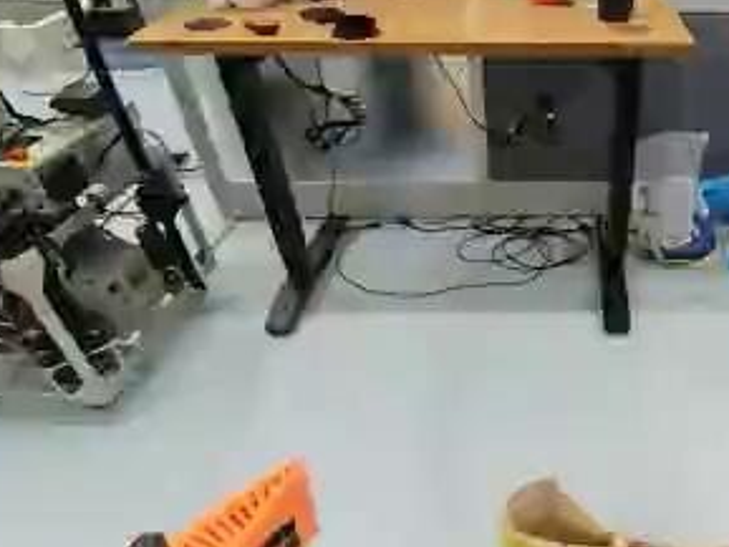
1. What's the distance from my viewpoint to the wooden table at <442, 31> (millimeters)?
~1192 mm.
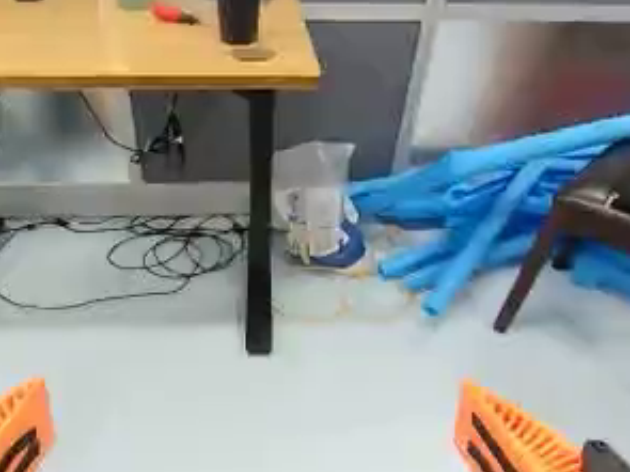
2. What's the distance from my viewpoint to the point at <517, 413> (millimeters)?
~158 mm.
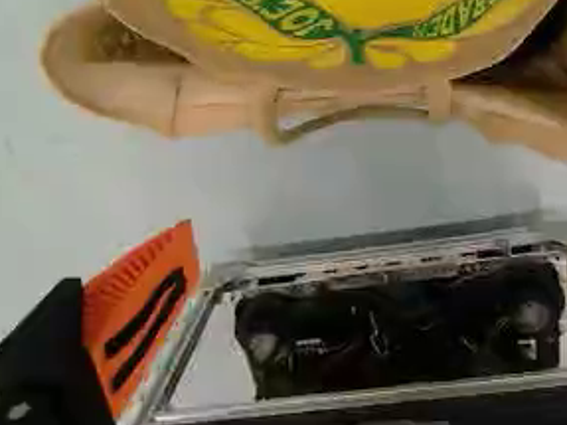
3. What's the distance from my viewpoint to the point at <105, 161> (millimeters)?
~789 mm.
